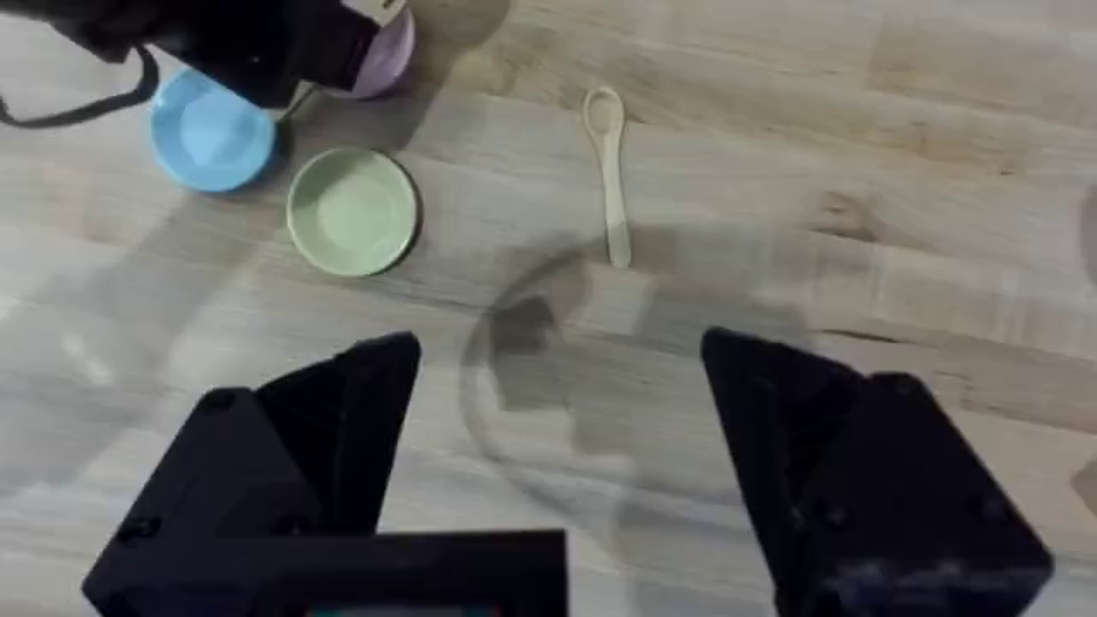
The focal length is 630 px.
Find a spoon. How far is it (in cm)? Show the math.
Position in the image: (604, 105)
Endpoints: (603, 86), (609, 254)
Apparent span = √((609 - 603)² + (254 - 86)²) = 168 px
Actual span ≈ 10.3 cm
Depth = focal length × actual span / apparent span = 630 × 10.3 / 168 = 38.6 cm
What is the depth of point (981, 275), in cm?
38.5
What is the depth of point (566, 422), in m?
0.40
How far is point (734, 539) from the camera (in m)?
0.40
